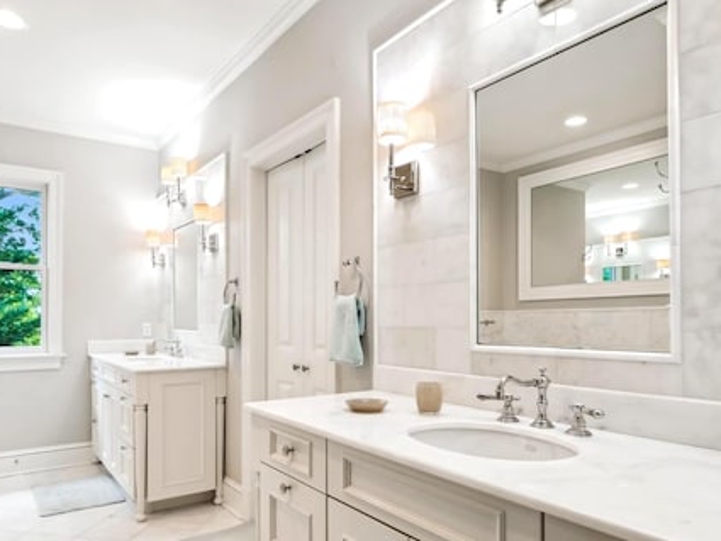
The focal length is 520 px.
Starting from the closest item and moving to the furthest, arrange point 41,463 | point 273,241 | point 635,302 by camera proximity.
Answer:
point 635,302 → point 273,241 → point 41,463

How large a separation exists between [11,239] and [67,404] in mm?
1391

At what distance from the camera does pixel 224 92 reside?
350 centimetres

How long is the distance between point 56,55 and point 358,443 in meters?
3.14

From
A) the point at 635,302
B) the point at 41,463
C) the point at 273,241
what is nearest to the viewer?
the point at 635,302

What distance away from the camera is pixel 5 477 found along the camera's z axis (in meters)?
3.65

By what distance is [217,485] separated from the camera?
10.5 ft

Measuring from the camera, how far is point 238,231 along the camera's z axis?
3.25m

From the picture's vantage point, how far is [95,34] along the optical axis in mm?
2924

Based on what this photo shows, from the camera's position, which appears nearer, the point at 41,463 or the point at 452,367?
the point at 452,367

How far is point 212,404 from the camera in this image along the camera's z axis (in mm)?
3221

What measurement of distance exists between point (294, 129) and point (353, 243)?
31.0 inches

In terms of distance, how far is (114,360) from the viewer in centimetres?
357

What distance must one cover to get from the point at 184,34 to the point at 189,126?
114cm

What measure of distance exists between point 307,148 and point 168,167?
1575mm

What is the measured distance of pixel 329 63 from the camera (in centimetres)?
254

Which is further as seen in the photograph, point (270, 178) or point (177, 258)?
point (177, 258)

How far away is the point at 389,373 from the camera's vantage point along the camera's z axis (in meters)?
2.05

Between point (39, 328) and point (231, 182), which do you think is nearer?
point (231, 182)

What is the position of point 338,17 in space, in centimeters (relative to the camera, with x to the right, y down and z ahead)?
(-11, -117, 250)

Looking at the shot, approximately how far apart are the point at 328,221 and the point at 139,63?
5.85ft

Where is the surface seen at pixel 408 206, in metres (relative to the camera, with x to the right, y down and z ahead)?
(0.18, -0.24, 2.03)

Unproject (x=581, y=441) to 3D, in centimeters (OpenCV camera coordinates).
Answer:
(52, 41, 124)
